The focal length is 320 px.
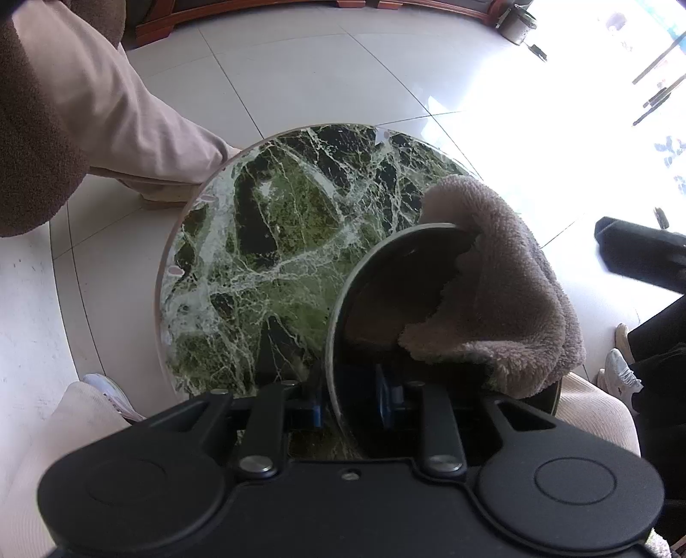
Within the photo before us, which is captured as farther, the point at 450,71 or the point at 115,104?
the point at 450,71

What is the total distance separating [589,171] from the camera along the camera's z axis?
3.760 feet

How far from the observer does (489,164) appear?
94.7 cm

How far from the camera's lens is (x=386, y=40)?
3.460 feet

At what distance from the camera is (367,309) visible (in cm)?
13.8

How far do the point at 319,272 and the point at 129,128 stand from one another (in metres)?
0.388

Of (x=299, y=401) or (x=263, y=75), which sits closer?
(x=299, y=401)

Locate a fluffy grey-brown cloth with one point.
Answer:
(497, 292)

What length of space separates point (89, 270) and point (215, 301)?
25.79 inches

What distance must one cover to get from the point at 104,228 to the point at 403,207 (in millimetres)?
734

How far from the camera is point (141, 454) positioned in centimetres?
5.5

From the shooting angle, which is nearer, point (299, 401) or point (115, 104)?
point (299, 401)

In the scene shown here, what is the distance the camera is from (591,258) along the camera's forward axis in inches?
38.10

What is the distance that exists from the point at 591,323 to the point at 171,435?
1.198 meters

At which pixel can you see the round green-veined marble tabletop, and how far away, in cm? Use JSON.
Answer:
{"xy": [266, 241], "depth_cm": 18.8}

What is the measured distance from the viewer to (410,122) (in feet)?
3.005

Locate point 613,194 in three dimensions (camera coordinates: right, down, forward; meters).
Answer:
(1.321, -0.512, 1.159)

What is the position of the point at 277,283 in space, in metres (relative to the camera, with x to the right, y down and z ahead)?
(-0.044, -0.007, 0.182)

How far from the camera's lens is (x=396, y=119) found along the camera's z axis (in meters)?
0.904
